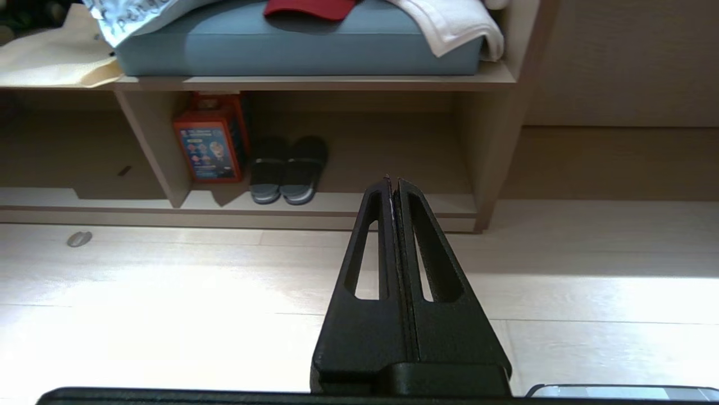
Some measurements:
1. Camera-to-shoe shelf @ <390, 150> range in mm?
Roughly 1132mm.
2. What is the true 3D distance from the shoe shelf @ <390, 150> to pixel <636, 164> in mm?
Roughly 798mm.
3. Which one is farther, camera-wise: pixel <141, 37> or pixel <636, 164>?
Pixel <636, 164>.
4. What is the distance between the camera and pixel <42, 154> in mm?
Roughly 1140mm.
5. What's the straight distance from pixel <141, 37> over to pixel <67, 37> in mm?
Roughly 370mm.
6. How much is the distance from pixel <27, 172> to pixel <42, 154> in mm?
Roughly 84mm.
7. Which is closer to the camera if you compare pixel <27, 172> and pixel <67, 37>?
Pixel <67, 37>.
